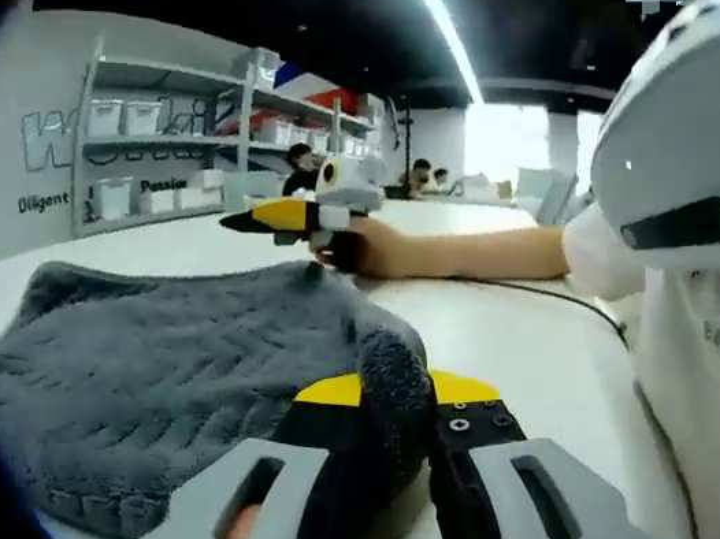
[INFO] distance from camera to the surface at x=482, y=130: 5118 mm.
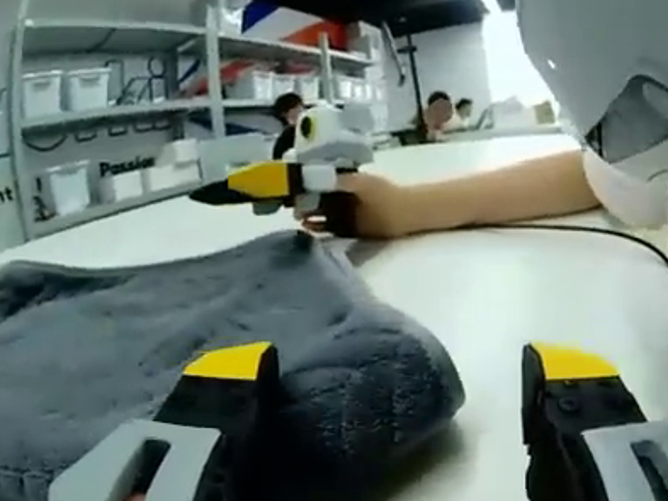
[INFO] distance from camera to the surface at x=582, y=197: 311 mm.
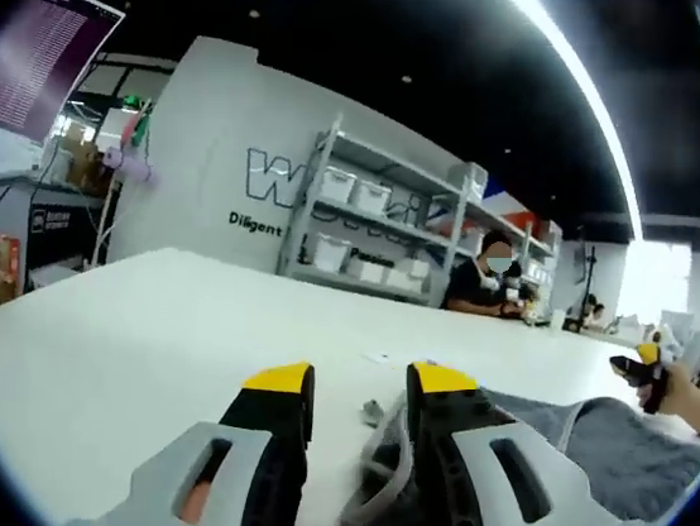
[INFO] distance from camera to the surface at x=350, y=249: 2875 mm.
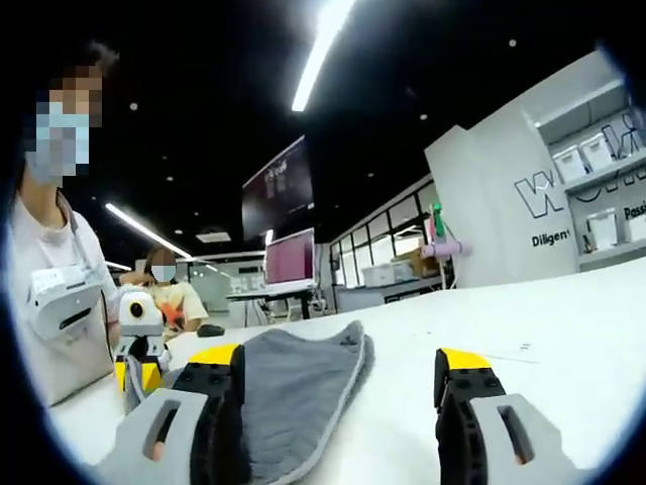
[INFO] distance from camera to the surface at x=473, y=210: 2198 mm.
